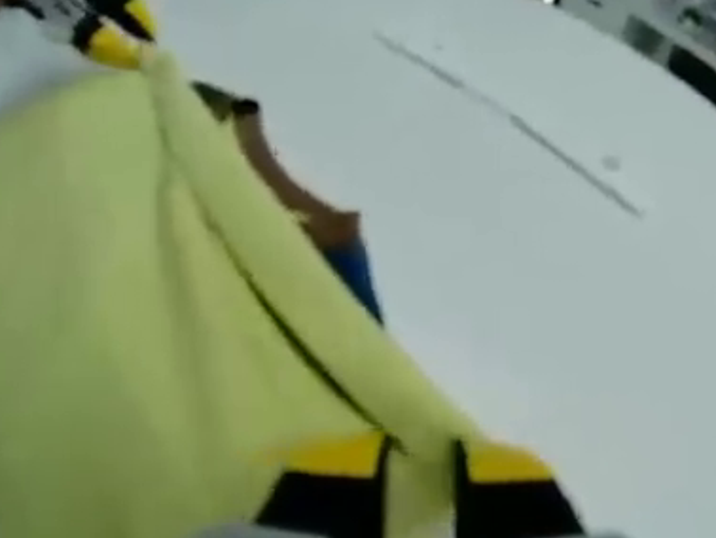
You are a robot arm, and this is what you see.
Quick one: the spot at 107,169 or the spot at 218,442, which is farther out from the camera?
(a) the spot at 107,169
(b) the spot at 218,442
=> a
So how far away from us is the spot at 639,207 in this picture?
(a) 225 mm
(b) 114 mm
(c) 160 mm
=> a
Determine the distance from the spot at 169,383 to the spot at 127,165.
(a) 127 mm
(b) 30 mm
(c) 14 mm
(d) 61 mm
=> a
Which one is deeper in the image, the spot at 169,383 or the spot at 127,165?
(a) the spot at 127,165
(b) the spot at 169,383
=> a
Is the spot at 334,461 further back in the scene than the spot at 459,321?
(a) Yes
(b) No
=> b
